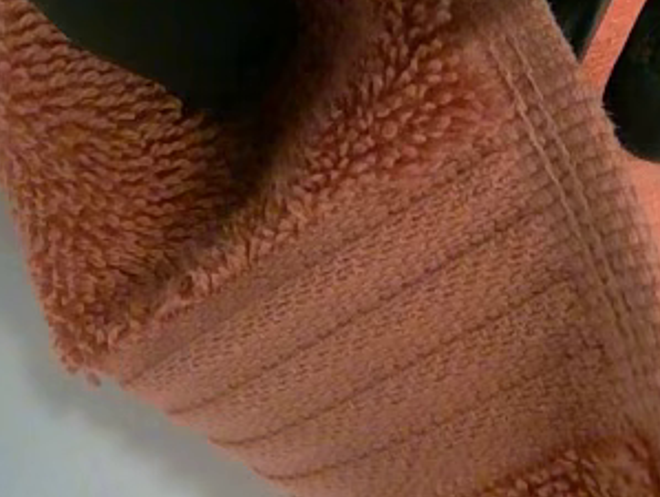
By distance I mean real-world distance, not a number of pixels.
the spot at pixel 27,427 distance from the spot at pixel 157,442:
2 centimetres
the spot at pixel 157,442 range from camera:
15 centimetres
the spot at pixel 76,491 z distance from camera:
14 centimetres
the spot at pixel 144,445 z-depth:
14 centimetres
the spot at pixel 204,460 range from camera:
15 centimetres
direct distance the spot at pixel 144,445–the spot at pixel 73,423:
1 centimetre
